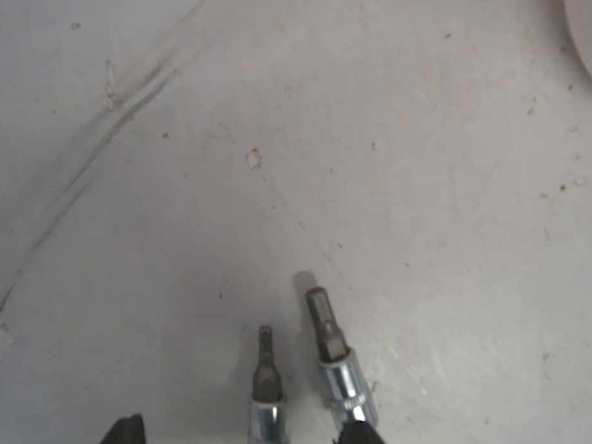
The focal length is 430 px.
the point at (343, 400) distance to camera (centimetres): 11.1
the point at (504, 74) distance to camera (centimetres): 11.1
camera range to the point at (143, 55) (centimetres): 9.6
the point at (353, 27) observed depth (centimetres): 10.3
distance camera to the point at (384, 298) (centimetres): 11.5
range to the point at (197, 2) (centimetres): 9.6
